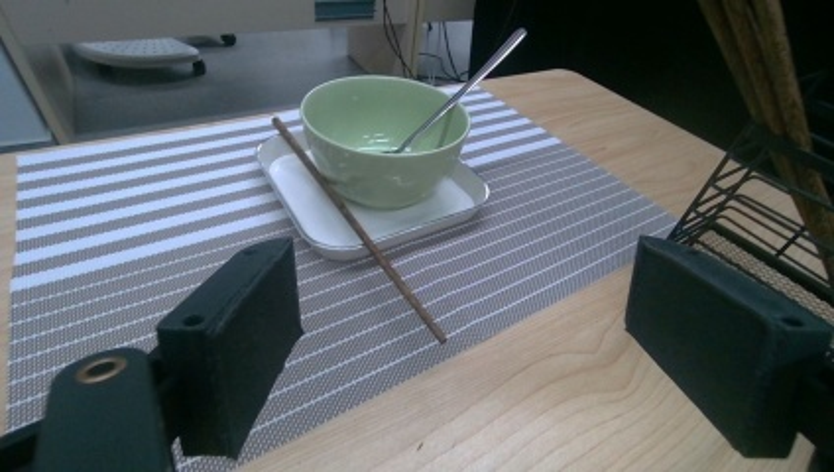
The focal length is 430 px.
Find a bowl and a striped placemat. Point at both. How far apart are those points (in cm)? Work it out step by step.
Bowl: pixel (362, 111), depth ≈ 34.9 cm
Striped placemat: pixel (142, 207), depth ≈ 30.2 cm
Difference in the image plane ≈ 17.2 cm
Depth difference = 34.9 − 30.2 = 4.7 cm
Total distance = √(difference in the image plane² + depth difference²) = √(17.2² + 4.7²) = 17.8 cm
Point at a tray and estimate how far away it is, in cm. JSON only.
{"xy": [394, 227], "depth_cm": 31.2}
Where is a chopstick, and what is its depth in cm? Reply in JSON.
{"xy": [280, 124], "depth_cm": 35.9}
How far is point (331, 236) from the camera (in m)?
0.298
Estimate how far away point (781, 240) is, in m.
0.363
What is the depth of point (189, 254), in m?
0.275
